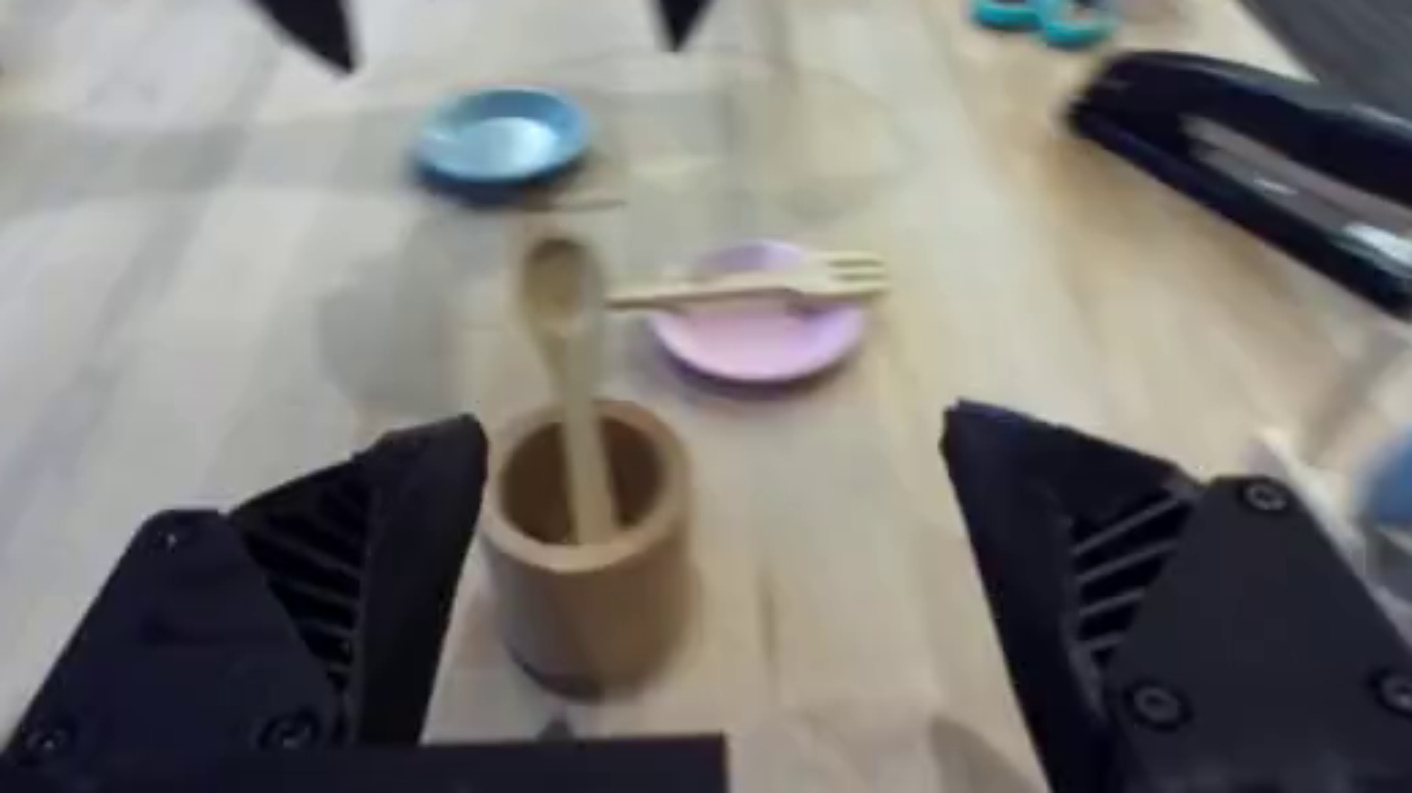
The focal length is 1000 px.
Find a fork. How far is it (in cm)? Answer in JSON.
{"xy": [840, 276], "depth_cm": 38.7}
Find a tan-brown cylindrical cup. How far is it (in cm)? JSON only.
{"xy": [592, 598], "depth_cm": 25.4}
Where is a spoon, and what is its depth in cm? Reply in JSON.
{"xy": [562, 268], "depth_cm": 25.8}
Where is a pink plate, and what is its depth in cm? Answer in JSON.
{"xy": [761, 341], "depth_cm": 36.1}
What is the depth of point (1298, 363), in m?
0.365
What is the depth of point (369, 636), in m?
0.134
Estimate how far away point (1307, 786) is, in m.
0.101
